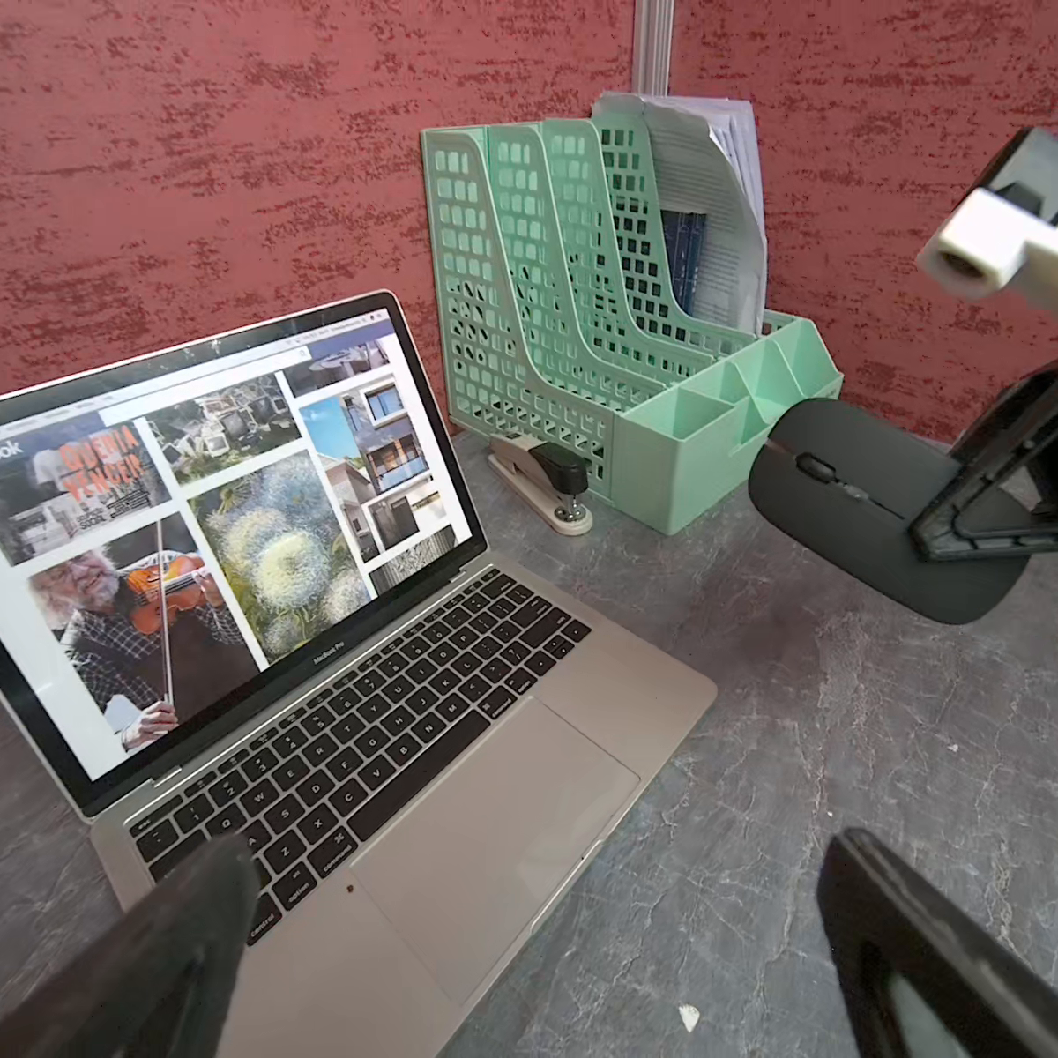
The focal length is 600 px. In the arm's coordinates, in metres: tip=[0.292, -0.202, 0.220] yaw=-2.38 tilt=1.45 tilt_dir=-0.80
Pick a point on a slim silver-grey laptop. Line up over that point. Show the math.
Slim silver-grey laptop: at (187, 534)
Spot straight below the gripper: below the image
Error right in the image: about -0.212 m
Error up in the image: about 0.240 m
Image right, in the arm's axes = (cos(yaw), sin(yaw)) = (cos(-2.38), sin(-2.38)) = (-0.724, -0.690)
Image up, in the arm's axes = (-sin(yaw), cos(yaw)) = (0.690, -0.724)
Move = error right * image right + error up * image up = -0.212 * (-0.724, -0.690) + 0.240 * (0.690, -0.724) = (0.319, -0.027) m
Target = tip + move = (0.292, -0.202) + (0.319, -0.027) = (0.611, -0.229) m
Distance to move = sqrt(0.319^2 + (-0.027)^2) = 0.320 m
Lined up to begin with (within 0.02 m)? 0.320 >= 0.02, so no
